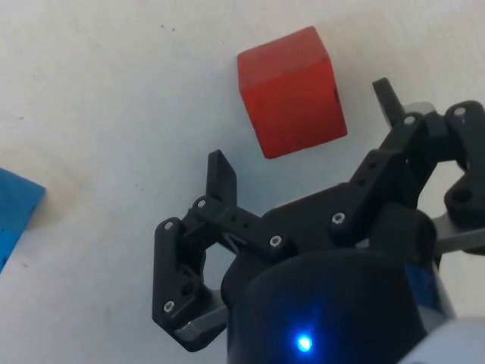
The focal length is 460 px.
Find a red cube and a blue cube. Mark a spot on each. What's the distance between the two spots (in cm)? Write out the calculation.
Red cube: pixel (292, 90), depth ≈ 23.7 cm
Blue cube: pixel (16, 209), depth ≈ 30.5 cm
Offset in the image plane ≈ 18.6 cm
Depth offset = 30.5 - 23.7 = 6.8 cm
Straight-line distance = √(offset in the image plane² + depth offset²) = √(18.6² + 6.8²) = 19.8 cm
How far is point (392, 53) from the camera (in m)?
0.284
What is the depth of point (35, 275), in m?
0.387
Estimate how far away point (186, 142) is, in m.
0.315
